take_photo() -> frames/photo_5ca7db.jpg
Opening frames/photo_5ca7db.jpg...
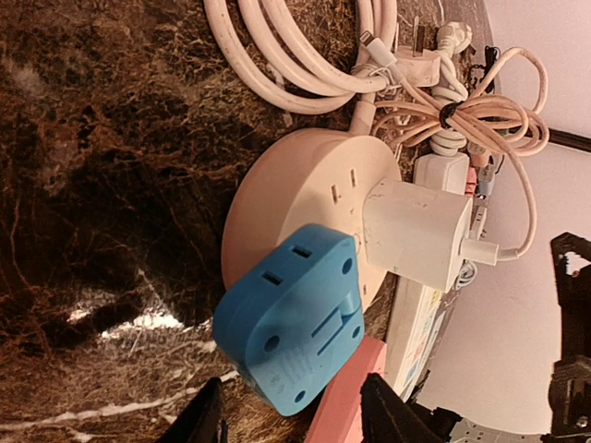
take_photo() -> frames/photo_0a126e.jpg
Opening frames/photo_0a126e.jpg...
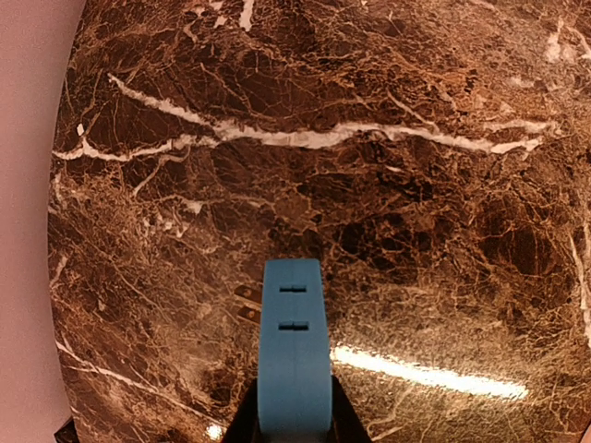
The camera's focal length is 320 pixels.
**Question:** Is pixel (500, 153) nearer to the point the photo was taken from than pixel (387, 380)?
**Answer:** Yes

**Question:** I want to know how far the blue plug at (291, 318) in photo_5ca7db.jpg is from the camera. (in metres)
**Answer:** 0.087 m

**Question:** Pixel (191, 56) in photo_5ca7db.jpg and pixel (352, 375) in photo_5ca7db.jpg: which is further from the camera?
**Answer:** Pixel (352, 375) in photo_5ca7db.jpg

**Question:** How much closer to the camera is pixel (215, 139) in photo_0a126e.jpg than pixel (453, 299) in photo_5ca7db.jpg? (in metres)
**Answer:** 0.492 m

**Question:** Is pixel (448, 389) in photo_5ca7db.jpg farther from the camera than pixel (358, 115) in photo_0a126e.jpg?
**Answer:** Yes

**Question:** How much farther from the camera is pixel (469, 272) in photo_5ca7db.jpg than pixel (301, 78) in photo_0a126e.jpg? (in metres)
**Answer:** 0.396 m

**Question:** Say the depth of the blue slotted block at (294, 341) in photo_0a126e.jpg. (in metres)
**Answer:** 0.079 m

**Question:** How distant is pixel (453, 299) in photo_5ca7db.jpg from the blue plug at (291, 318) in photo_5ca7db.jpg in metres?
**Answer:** 0.679 m

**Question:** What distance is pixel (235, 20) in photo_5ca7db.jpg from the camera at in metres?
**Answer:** 0.096 m

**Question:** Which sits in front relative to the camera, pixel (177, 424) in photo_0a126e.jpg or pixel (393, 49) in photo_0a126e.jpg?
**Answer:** Pixel (393, 49) in photo_0a126e.jpg

